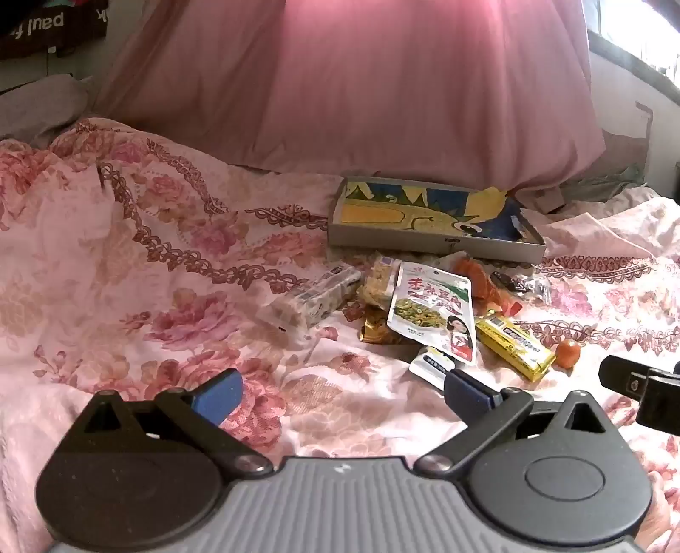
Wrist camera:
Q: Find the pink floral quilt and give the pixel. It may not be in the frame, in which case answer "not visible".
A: (148, 264)
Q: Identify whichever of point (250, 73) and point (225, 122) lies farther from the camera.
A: Point (225, 122).
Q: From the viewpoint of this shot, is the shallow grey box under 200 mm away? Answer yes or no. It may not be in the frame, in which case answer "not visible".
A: No.
